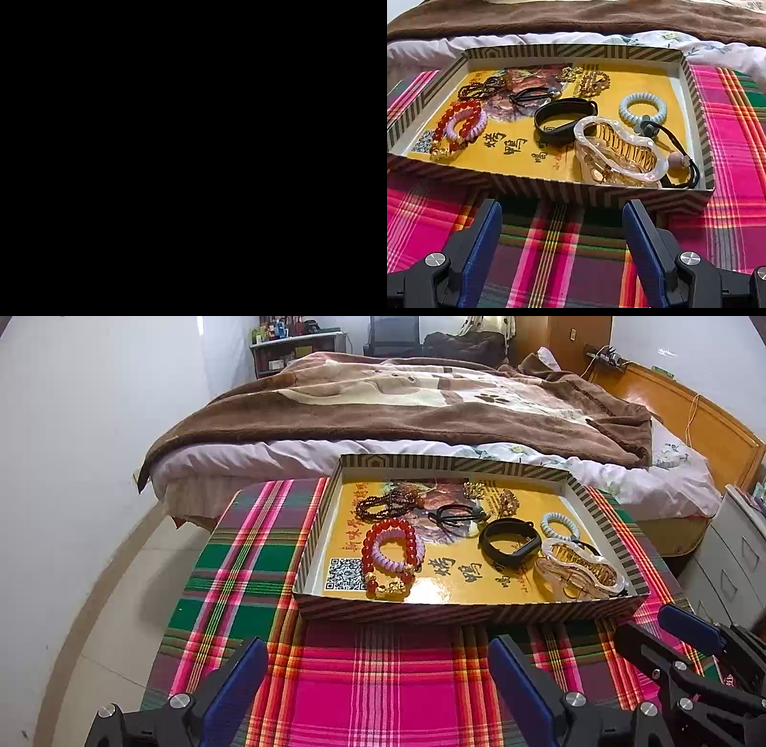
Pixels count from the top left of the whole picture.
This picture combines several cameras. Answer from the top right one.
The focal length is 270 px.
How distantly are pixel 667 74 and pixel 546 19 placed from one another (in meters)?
0.420

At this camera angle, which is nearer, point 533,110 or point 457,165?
point 457,165

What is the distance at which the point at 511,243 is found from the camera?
7.93 inches

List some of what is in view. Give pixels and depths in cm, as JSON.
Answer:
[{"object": "brown blanket", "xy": [629, 4], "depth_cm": 71.2}]

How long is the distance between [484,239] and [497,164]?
0.560 ft

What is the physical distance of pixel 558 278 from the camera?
181 mm

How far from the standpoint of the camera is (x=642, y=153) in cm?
21.0

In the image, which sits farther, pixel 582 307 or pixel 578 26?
pixel 578 26

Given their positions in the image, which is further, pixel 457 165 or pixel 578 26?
pixel 578 26

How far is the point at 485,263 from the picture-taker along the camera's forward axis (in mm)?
90

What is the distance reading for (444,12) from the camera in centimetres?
70.1

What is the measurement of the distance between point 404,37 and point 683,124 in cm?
75.1

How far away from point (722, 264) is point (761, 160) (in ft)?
0.415

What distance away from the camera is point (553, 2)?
2.503ft

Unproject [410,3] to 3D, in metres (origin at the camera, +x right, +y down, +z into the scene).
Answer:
(-1.080, -0.979, 1.344)

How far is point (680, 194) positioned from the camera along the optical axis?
7.29 inches

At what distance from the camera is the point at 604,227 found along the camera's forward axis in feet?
0.679

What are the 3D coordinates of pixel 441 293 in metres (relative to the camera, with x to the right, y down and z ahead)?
(-0.038, 0.042, 0.065)
